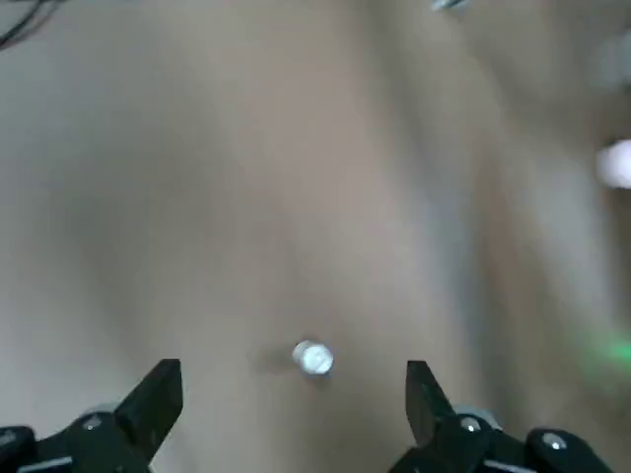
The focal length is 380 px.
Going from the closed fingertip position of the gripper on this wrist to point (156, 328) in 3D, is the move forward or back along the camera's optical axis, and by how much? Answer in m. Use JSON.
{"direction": "forward", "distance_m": 0.290}

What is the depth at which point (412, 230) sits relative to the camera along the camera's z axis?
2.090 feet

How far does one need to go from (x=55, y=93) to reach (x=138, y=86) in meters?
0.086

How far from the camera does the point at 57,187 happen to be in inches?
16.10

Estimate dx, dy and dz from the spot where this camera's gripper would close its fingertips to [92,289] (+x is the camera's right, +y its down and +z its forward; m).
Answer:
(-0.240, 0.001, 0.262)

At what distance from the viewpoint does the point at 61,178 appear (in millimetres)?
411

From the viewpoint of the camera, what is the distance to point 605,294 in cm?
90.5

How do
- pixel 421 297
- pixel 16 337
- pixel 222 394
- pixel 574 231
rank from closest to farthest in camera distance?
pixel 16 337 < pixel 222 394 < pixel 421 297 < pixel 574 231

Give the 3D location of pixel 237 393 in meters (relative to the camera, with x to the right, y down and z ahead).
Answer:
(-0.102, 0.193, 0.485)

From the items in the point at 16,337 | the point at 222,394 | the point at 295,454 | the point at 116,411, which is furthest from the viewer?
the point at 295,454

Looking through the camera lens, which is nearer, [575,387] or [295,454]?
[295,454]

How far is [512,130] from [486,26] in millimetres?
214

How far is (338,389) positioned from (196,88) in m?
0.456

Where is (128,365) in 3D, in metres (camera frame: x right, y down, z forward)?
(-0.213, 0.139, 0.430)

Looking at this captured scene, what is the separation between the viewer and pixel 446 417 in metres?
0.104

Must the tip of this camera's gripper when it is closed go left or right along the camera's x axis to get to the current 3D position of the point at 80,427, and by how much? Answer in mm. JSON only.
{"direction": "left", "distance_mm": 52}

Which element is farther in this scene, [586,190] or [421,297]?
[586,190]

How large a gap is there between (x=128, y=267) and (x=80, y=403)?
0.152 m

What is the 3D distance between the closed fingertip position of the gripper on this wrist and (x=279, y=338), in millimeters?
371

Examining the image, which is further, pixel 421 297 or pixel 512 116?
pixel 512 116

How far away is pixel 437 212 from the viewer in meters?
0.666

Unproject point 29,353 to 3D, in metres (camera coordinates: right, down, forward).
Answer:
(-0.295, 0.114, 0.389)

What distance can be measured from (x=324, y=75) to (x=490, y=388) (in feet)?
2.030

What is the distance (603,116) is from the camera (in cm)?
95.2

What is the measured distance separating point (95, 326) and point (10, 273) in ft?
0.318

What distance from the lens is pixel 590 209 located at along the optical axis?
35.29 inches

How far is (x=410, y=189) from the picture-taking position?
2.100 ft
